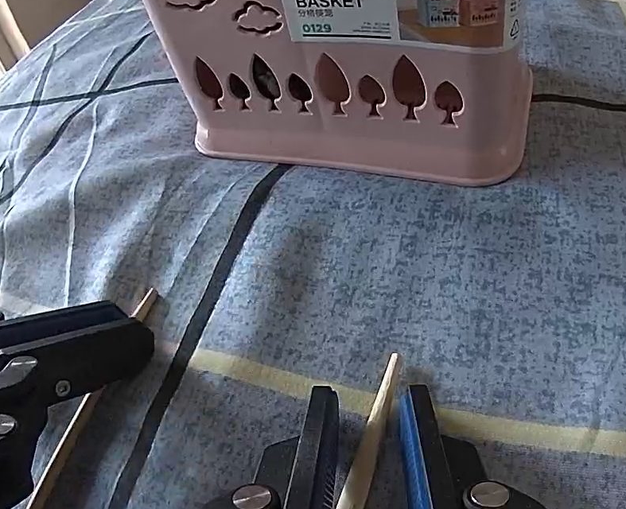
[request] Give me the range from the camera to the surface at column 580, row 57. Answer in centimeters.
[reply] Looks like 21.0 centimeters.
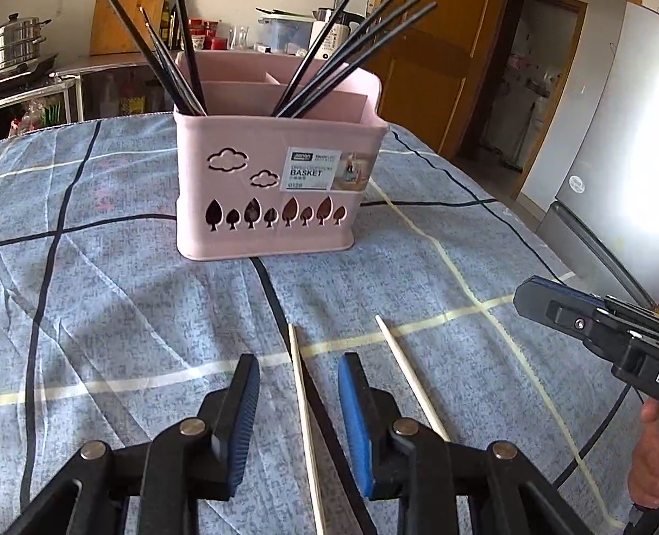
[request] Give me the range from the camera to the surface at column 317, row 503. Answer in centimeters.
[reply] Looks like 12.8 centimeters.
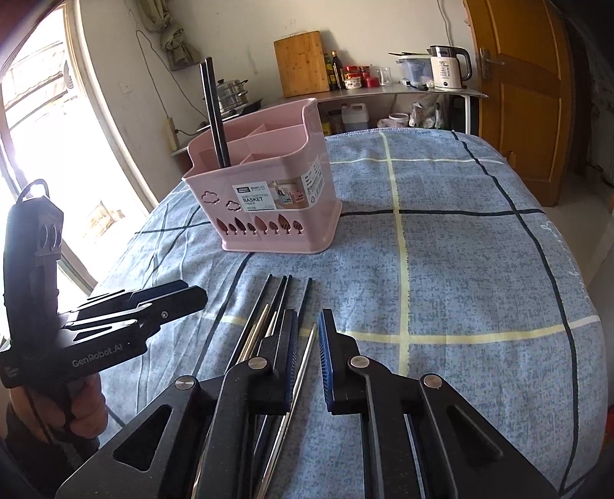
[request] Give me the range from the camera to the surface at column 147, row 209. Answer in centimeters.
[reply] Looks like 123.1 centimeters.
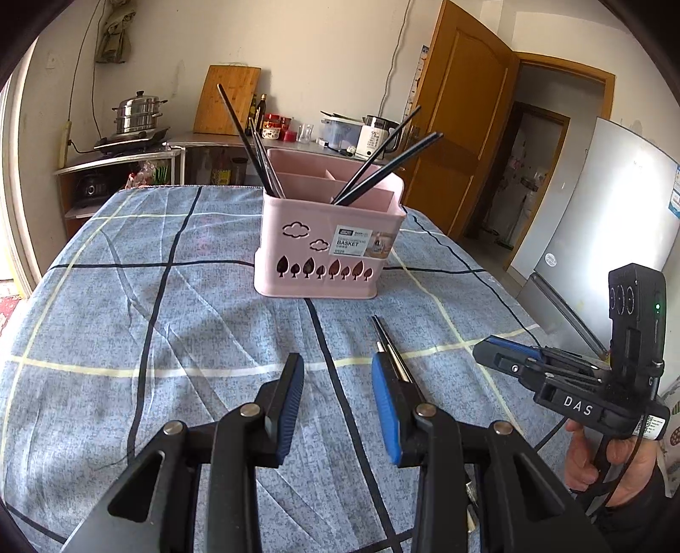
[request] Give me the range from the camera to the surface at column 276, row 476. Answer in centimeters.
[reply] Looks like 13.6 centimeters.
